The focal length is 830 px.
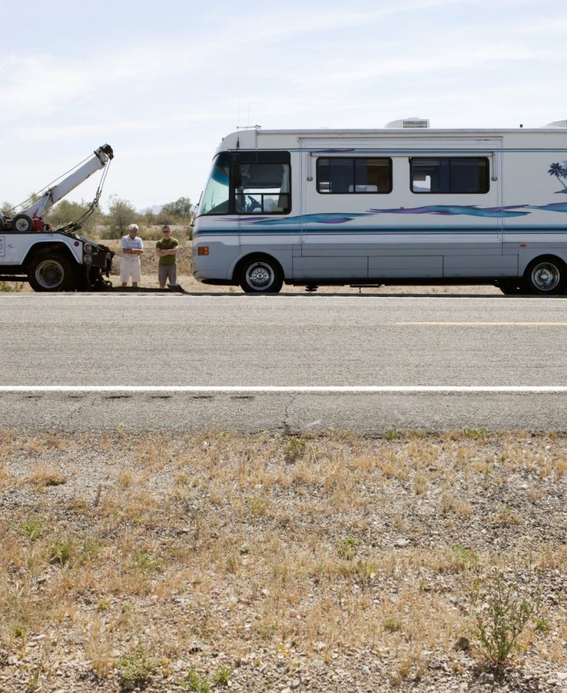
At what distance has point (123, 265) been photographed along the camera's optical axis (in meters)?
18.5

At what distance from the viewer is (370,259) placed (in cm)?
1590

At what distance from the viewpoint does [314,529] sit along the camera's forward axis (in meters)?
4.48

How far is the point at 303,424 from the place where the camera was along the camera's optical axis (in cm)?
609

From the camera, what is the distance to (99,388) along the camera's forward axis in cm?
703

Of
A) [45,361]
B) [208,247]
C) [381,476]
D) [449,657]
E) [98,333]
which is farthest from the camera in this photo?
[208,247]

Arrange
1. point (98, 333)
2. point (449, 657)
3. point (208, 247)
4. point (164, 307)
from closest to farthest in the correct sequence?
point (449, 657) < point (98, 333) < point (164, 307) < point (208, 247)

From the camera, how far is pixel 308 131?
15.6 m

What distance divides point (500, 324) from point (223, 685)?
7795 mm

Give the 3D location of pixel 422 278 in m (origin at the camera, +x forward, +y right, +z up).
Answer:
(16.06, 2.68, 1.32)

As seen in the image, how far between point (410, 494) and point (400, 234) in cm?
1147

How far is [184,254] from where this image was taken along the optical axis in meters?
36.3

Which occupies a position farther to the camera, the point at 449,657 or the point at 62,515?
the point at 62,515

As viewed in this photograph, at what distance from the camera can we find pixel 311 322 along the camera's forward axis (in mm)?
10367

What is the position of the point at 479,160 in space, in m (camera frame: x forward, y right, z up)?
(15.95, 3.75, 3.57)

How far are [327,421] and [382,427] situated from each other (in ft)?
1.35

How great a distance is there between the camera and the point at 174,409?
21.0ft

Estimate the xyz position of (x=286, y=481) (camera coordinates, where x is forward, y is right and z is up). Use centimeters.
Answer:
(502, 2, -82)

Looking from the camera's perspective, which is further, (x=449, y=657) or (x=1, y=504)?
(x=1, y=504)

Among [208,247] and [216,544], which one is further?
[208,247]

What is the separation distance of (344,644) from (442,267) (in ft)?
43.0

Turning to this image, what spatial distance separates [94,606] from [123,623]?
8.6 inches

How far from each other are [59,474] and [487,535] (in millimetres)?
2563
